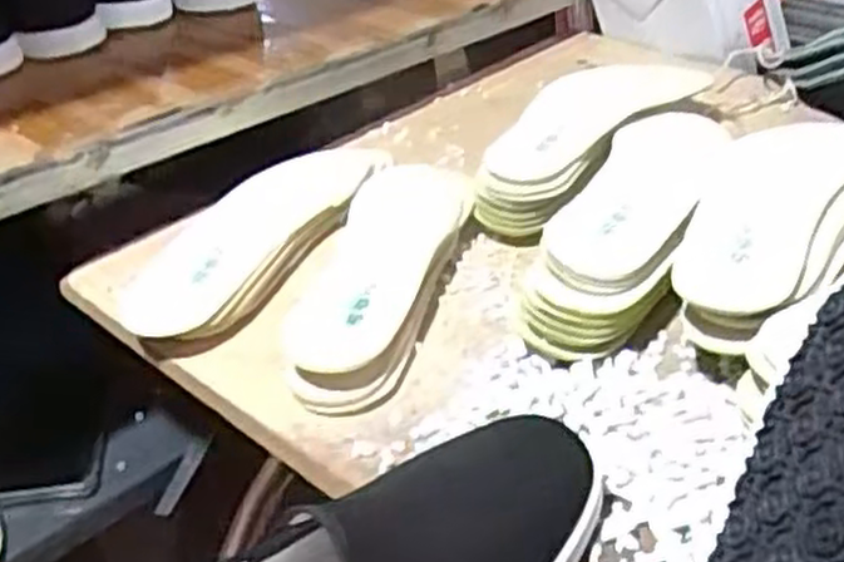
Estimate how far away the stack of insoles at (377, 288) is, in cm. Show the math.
Edge pixels: (425, 163), (321, 415)
Real size ≈ 17.6 cm
Size in the image = √((425 - 321)² + (415 - 163)²) = 273 px
Focal length ≈ 960 px
Distance from the camera = focal length · real size / size in the image = 960 · 17.6 / 273 = 61.9 cm
